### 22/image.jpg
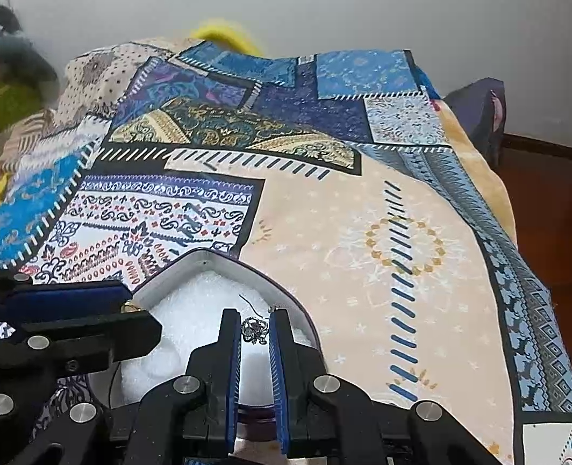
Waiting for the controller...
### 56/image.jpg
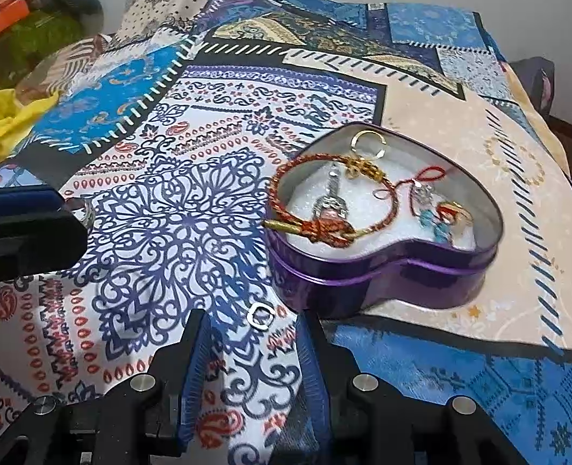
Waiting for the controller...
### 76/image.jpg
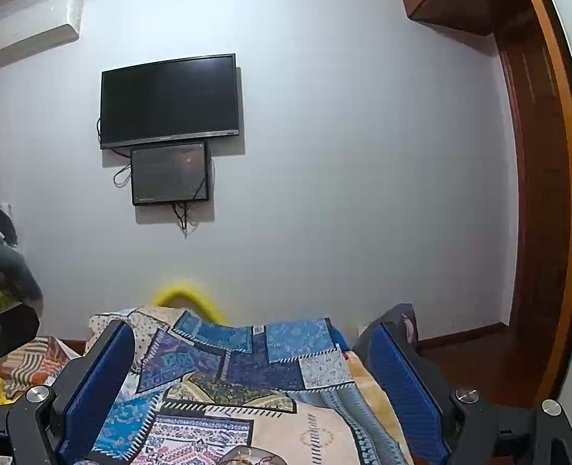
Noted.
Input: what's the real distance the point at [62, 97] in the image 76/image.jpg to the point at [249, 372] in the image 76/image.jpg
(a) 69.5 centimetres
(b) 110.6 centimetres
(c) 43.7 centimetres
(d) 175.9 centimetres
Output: d
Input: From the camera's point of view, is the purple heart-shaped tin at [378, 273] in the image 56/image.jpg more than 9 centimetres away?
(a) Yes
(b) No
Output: a
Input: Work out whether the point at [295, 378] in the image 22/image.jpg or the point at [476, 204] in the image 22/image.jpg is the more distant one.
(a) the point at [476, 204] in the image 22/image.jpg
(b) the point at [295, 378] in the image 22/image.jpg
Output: a
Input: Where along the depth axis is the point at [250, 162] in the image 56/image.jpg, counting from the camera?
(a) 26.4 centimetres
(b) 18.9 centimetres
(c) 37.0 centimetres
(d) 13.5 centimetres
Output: b
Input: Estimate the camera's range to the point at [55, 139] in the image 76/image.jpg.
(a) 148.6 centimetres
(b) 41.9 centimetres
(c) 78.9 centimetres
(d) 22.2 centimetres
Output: a
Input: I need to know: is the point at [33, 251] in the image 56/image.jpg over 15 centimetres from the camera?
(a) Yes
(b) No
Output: b
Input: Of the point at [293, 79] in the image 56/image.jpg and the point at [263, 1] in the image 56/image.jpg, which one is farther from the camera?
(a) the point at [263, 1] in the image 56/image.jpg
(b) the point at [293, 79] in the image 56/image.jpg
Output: a
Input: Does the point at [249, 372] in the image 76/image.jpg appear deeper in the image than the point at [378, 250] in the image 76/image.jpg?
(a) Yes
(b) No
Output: b
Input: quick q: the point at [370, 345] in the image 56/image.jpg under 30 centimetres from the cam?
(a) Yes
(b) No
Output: a
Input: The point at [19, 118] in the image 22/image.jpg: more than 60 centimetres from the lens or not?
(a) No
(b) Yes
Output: b
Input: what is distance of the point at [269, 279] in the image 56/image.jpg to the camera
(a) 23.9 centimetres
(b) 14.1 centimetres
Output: b
